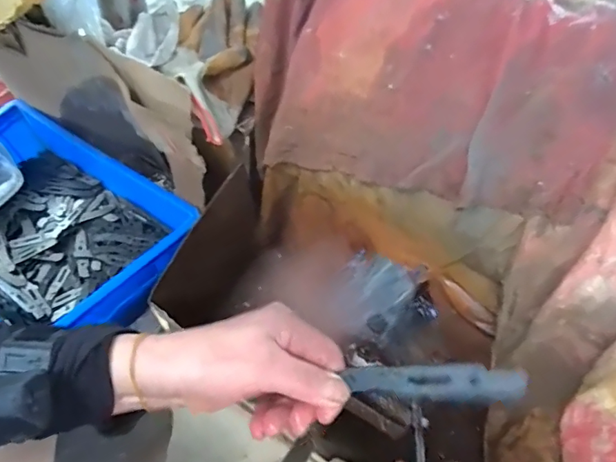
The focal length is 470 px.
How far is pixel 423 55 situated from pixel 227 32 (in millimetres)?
294

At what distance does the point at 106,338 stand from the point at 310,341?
0.13 m

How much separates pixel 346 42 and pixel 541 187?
0.756 ft

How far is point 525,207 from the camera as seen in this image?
0.46 meters

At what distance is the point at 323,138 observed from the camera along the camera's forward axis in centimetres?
50.8

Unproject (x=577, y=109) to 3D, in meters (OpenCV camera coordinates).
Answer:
(0.232, -0.105, 0.438)

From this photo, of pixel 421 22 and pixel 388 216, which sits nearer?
pixel 421 22

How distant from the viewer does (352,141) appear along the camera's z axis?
49.6 cm

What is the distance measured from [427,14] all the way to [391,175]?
0.494 ft

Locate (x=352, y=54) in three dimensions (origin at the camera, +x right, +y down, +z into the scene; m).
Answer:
(0.042, -0.175, 0.483)

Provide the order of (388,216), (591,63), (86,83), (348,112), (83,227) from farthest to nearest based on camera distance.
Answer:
1. (83,227)
2. (86,83)
3. (388,216)
4. (348,112)
5. (591,63)

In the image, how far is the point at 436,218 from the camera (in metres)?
0.51

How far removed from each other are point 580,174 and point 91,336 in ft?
1.38

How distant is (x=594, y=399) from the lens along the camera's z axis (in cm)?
46.3

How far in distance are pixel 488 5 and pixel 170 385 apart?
43.6 cm

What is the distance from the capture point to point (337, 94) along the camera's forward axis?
19.29 inches

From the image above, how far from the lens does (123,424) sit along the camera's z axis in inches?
11.74

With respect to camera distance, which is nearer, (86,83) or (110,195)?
(86,83)

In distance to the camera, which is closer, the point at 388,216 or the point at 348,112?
the point at 348,112

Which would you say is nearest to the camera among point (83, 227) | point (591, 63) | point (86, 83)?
point (591, 63)

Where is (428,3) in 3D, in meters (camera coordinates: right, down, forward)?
(0.109, -0.210, 0.457)

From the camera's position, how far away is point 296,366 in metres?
0.28

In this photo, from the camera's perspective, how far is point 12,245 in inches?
28.10
